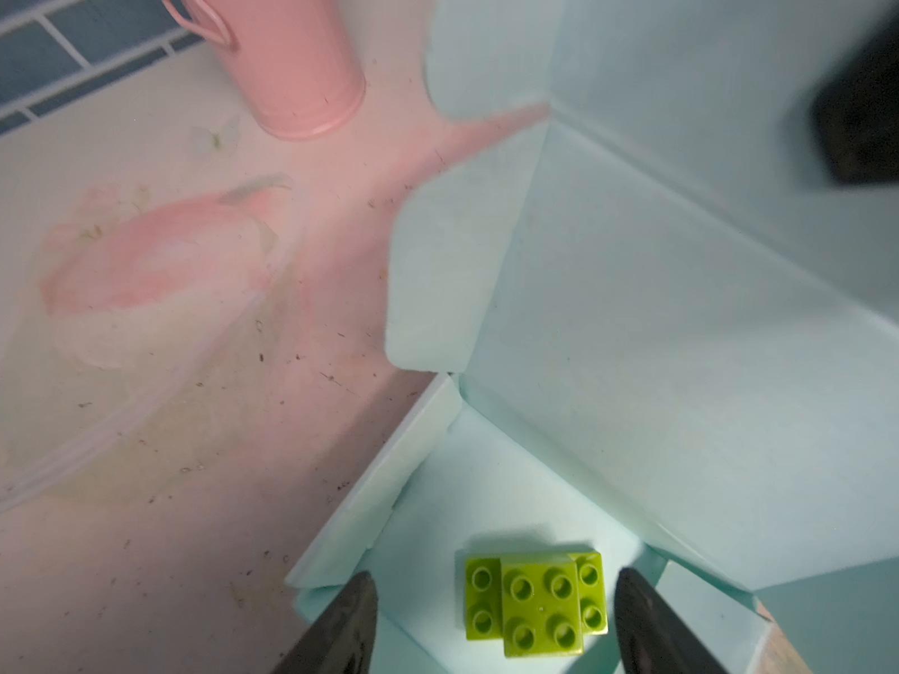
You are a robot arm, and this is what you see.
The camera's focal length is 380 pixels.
(1) If you spun the picture half a turn, which of the green toy brick at (482, 569) or the pink cup at (280, 43) would sit lower in the frame?
Solution: the pink cup
(2) After rotating the image 360 degrees, does the pink cup at (280, 43) appear to the left of the green toy brick at (482, 569)?
Solution: yes
(3) A horizontal scan of the image sees the green toy brick at (482, 569) before the pink cup at (280, 43). At which edge, right or left, does the scan finish?
Solution: left
